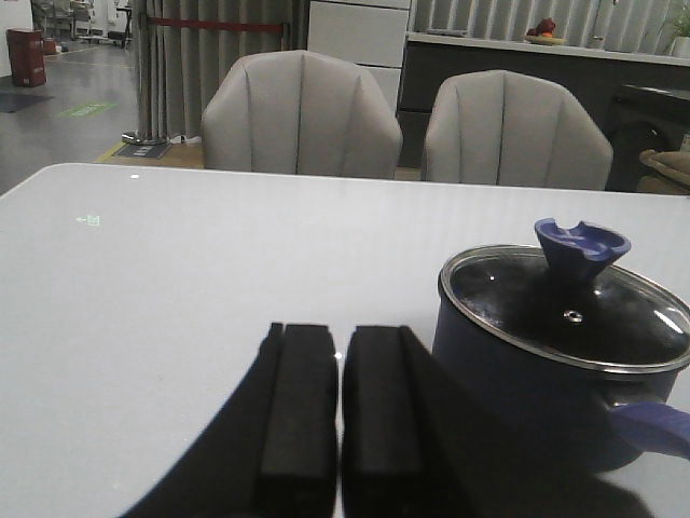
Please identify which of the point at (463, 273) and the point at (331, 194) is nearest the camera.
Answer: point at (463, 273)
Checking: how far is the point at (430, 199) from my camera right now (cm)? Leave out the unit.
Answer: 86.1
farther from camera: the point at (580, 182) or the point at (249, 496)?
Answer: point at (580, 182)
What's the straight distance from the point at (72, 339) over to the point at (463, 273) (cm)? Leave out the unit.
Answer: 31.0
